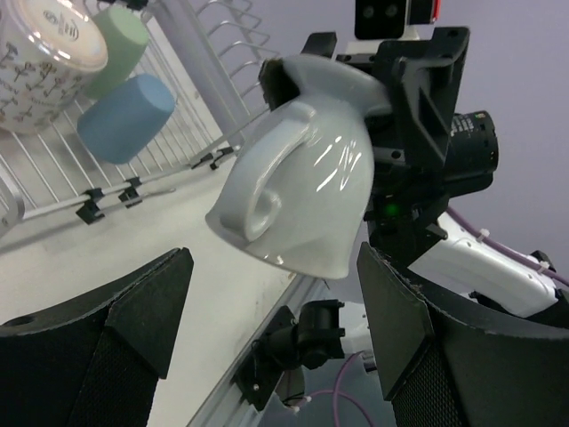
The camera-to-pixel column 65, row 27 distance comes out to 32.0 centimeters.
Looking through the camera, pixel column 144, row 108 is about 39.4 centimeters away.
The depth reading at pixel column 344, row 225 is 17.2 centimeters.
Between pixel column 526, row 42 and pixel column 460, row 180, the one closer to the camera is pixel column 460, row 180.
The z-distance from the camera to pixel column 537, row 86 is 58.7 centimeters.
